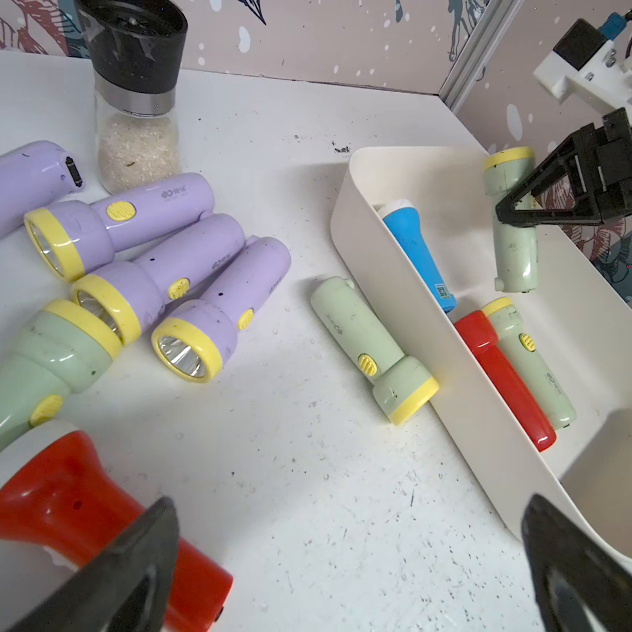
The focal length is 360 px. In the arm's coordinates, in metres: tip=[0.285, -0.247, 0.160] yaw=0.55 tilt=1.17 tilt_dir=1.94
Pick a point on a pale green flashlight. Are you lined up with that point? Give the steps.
Pale green flashlight: at (515, 264)
Spot straight below the gripper: (248, 562)
Offset right in the image ≈ 0.191 m
Offset up in the image ≈ 0.212 m
Image right, in the arm's axes = (cos(yaw), sin(yaw)) = (cos(0.55), sin(0.55)) = (0.853, 0.523)
Image up, in the arm's axes = (-sin(yaw), cos(yaw)) = (-0.523, 0.853)
Move = offset right × image right + offset up × image up = 0.191 × (0.853, 0.523) + 0.212 × (-0.523, 0.853) = (0.052, 0.281) m
Target = tip + move = (0.285, -0.247) + (0.052, 0.281) = (0.337, 0.034) m
Distance to move = √(0.052² + 0.281²) = 0.286 m
Lined up (within 0.02 m)? 0.286 ≥ 0.02, so no
